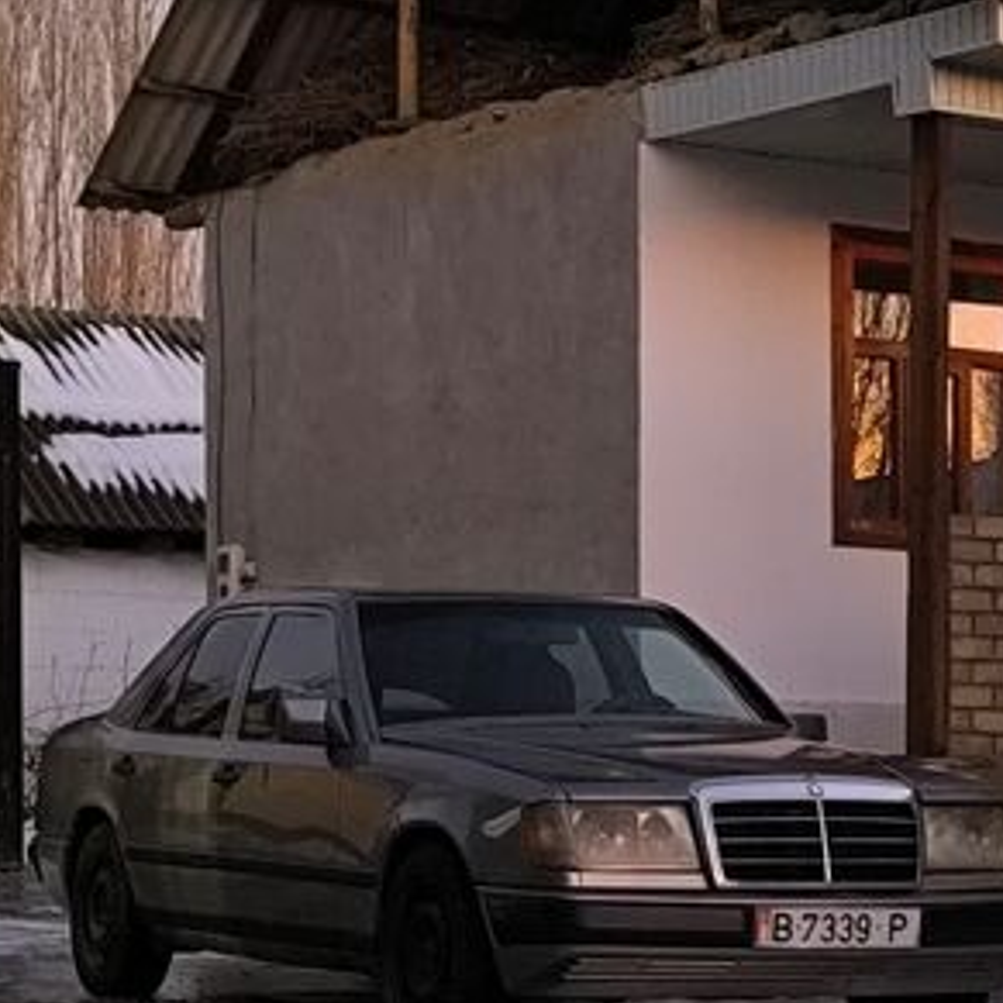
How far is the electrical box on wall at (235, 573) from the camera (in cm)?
1866.4
